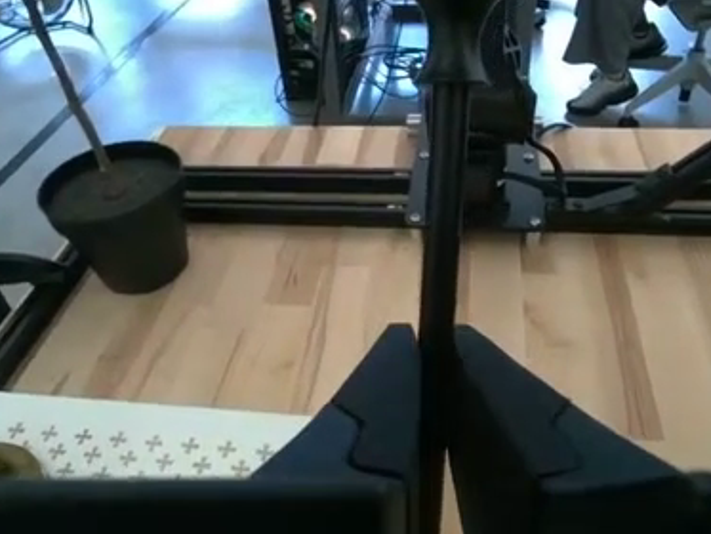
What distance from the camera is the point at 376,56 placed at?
8.594ft

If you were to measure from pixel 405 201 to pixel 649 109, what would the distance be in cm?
210.3

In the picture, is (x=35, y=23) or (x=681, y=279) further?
(x=681, y=279)

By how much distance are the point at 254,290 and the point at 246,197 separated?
0.443ft

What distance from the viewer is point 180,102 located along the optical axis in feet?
9.27

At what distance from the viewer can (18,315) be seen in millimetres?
549

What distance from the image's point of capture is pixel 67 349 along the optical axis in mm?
534

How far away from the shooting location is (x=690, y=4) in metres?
2.00

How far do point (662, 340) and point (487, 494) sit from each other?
46.1cm

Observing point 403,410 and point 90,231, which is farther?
point 90,231

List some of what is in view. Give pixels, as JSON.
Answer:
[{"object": "black candle stick holder", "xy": [433, 187]}]

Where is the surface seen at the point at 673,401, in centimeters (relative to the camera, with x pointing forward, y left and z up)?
(43.4, -22.7, -9.6)

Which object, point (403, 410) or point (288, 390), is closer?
point (403, 410)

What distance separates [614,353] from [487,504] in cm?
43.9

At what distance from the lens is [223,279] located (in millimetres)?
581

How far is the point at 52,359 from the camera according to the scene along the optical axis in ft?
1.73

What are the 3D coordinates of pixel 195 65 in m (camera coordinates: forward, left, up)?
(3.099, 0.802, 1.011)

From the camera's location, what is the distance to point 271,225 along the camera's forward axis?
63.5 cm
